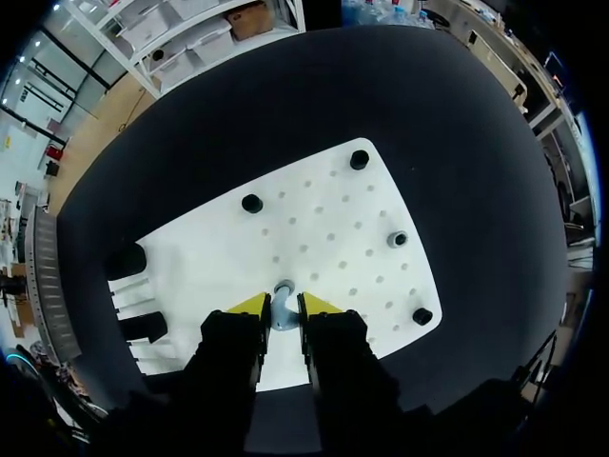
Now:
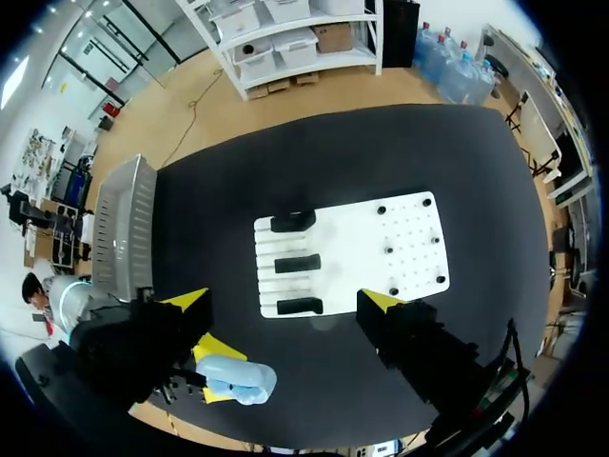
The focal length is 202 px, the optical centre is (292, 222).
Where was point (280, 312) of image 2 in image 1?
[152, 391]
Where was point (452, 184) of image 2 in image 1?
[406, 118]
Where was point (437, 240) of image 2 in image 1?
[399, 238]
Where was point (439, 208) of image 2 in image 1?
[389, 168]
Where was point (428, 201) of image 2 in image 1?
[363, 156]
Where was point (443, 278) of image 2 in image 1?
[427, 311]
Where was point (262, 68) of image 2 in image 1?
[178, 71]
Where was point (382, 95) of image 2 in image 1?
hidden
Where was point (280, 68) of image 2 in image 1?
[198, 66]
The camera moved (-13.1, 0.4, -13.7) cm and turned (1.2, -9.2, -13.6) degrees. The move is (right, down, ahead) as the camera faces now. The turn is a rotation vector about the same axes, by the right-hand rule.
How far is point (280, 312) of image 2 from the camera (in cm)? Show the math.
In image 1: (152, 391)
Lens distortion: too large to triangulate
Depth ~ 25.7 cm
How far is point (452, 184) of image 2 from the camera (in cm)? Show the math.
In image 1: (406, 118)
Lens distortion: too large to triangulate
Depth ~ 26.1 cm
